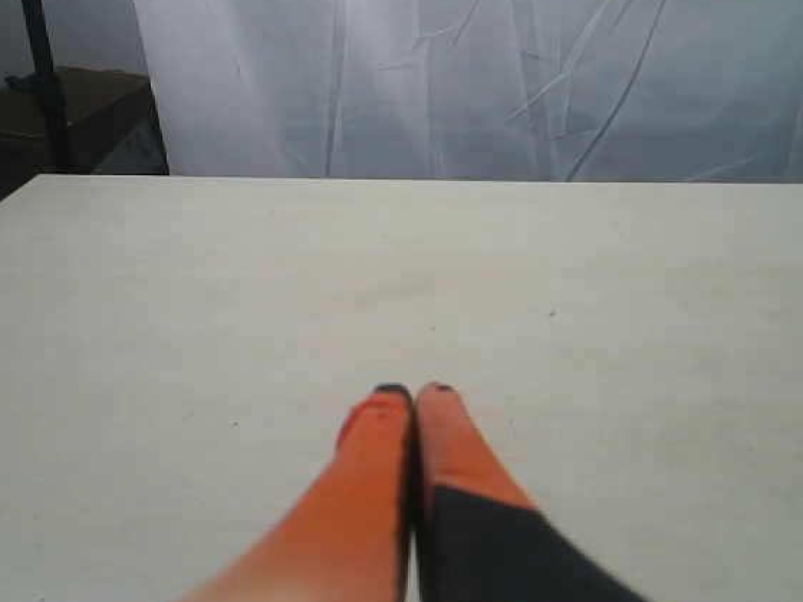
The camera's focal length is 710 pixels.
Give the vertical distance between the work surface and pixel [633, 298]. 0.0cm
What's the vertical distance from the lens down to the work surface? 27.4cm
